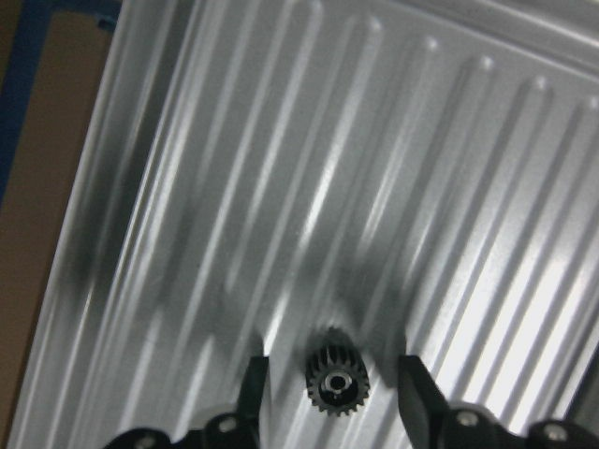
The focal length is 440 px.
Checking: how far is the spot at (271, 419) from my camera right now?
about 0.162m
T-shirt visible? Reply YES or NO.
NO
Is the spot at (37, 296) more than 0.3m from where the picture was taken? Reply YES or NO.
NO
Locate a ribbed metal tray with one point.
(421, 139)
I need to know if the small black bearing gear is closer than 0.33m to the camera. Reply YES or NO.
YES
